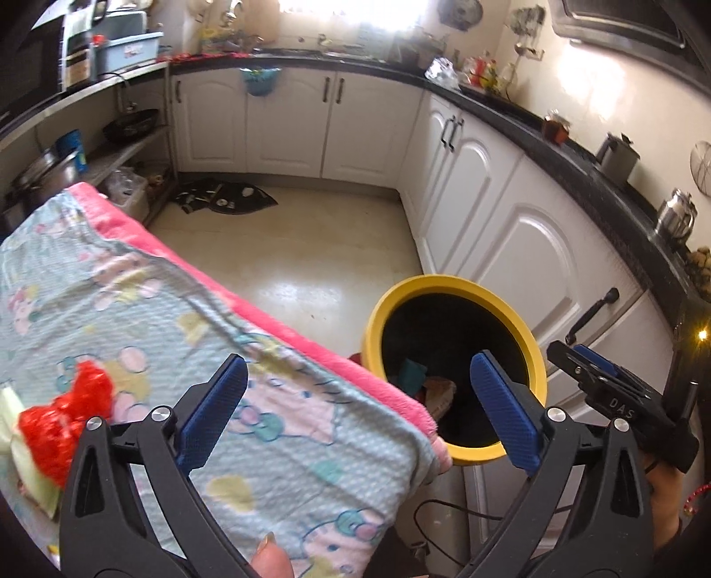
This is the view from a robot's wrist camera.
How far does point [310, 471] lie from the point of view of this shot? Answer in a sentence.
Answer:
That's 0.163 metres.
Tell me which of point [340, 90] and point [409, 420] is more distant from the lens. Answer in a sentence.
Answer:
Point [340, 90], it's more distant.
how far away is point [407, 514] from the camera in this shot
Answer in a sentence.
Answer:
It's roughly 0.510 metres from the lens.
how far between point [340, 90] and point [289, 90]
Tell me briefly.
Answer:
~0.231 metres
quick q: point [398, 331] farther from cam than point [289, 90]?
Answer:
Nope
